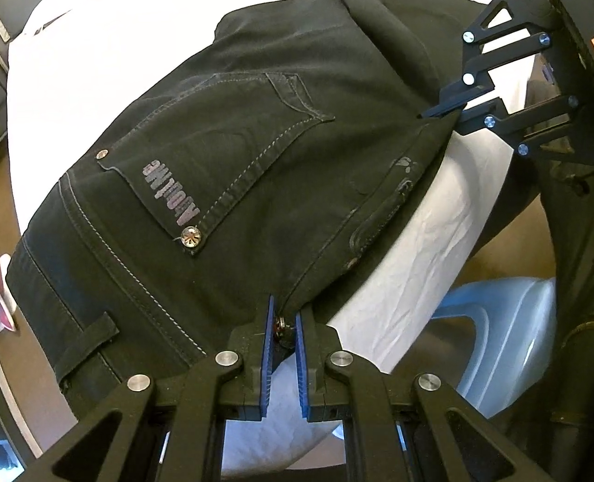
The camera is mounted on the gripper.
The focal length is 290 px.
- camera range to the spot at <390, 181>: 15.3 cm
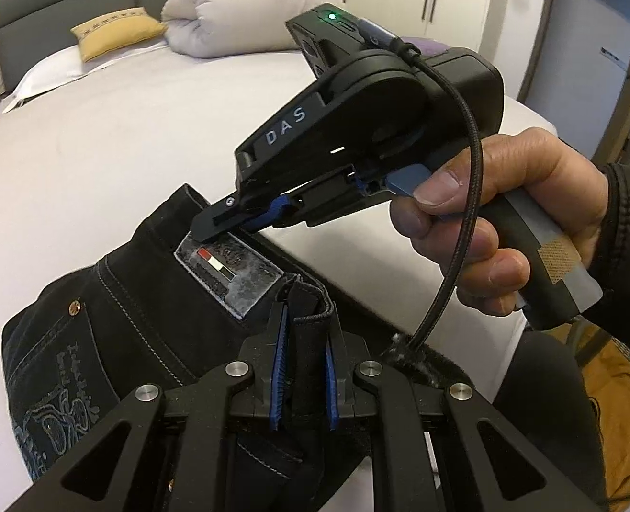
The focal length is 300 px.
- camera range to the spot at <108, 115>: 47.6 cm
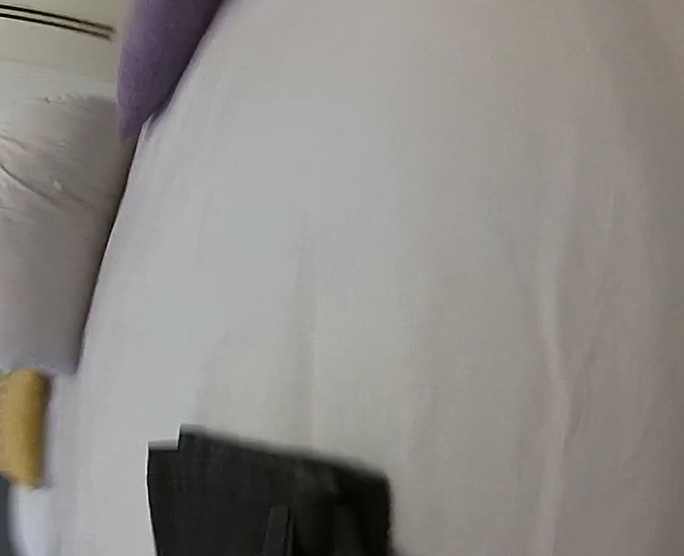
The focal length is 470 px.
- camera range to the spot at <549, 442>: 9.7 cm
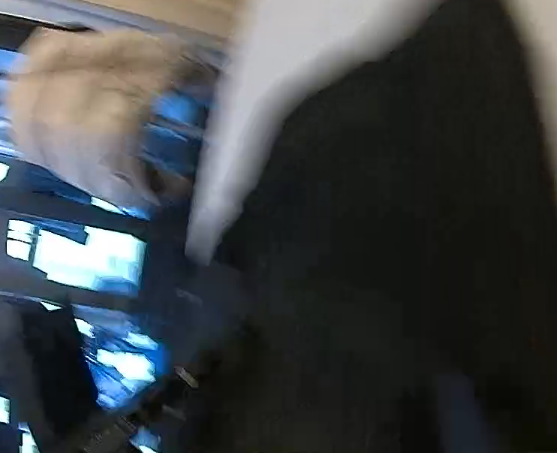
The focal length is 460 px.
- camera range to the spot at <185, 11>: 163.5 cm
